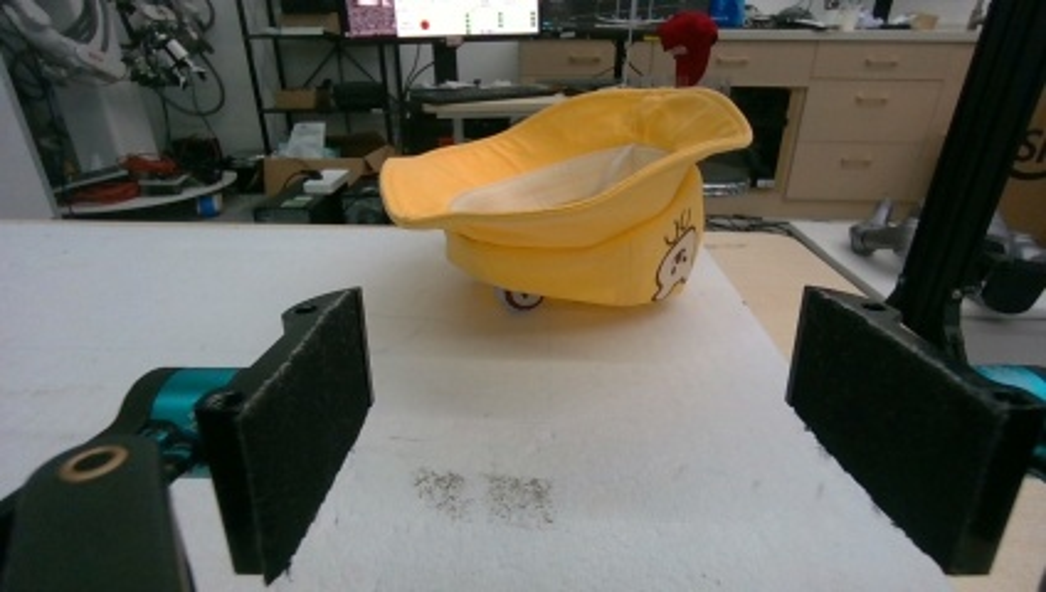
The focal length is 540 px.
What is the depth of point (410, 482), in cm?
20.3
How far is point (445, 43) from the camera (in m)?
1.65
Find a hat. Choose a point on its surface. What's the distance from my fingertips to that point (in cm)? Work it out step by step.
Where the fingertips would meet: at (565, 336), depth ≈ 11.2 cm
Hat: at (580, 210), depth ≈ 24.6 cm
Forward = object depth − fingertip depth = 24.6 − 11.2 = 13.4 cm
Right of the fingertips ≈ 1.8 cm
Down from the fingertips ≈ -4.8 cm
Total distance = √(forward² + right² + down²) = √(13.4² + 1.8² + (-4.8)²) = 14.3 cm
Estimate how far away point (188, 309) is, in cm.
33.1
